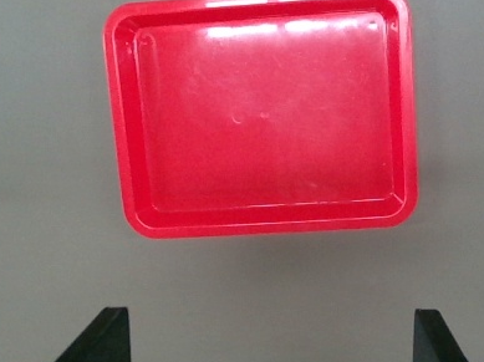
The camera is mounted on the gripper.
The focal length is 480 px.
<question>Quick check: fingertips to the red tray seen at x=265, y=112, along the approach axis, how far? Give it in centimetres. A rough figure will do.</question>
<answer>Close to 40 cm.</answer>
<question>Could you tell me how far to the left or right the red tray is from the fingers? Give it in centimetres. A rough figure will do.</question>
<answer>My estimate is 3 cm to the left.</answer>
